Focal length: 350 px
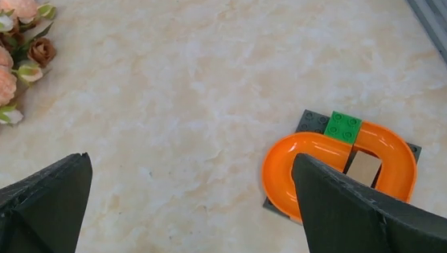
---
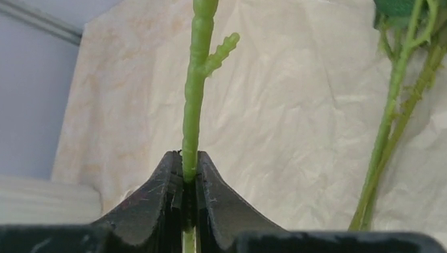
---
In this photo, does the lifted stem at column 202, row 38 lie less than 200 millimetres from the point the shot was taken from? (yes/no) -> Yes
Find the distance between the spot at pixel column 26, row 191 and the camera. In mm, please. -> 442 millimetres
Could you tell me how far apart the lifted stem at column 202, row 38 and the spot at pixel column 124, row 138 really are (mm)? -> 457 millimetres
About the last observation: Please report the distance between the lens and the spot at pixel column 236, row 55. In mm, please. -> 402 millimetres
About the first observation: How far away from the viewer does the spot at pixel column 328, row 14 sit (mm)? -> 486 millimetres
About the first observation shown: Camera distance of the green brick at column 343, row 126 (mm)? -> 386 millimetres
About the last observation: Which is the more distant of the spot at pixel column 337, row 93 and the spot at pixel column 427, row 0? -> The spot at pixel column 337, row 93
